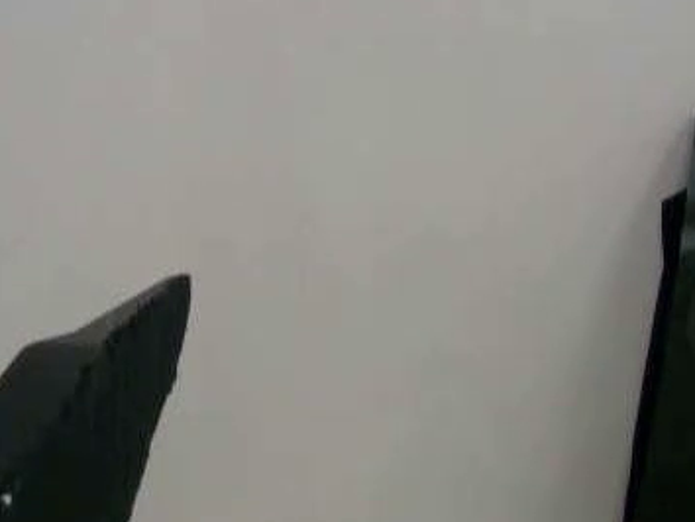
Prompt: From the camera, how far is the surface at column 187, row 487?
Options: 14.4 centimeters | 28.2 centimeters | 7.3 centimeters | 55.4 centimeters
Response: 55.4 centimeters

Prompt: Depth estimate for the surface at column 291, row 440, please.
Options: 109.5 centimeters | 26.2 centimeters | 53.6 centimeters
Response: 53.6 centimeters

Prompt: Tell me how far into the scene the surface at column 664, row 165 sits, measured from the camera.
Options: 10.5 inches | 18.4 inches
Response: 18.4 inches

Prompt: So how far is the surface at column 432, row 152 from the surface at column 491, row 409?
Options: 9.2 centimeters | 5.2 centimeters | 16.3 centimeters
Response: 16.3 centimeters

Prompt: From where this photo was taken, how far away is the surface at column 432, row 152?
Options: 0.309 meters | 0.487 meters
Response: 0.487 meters

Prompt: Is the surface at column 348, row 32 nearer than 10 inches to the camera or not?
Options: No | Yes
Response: No

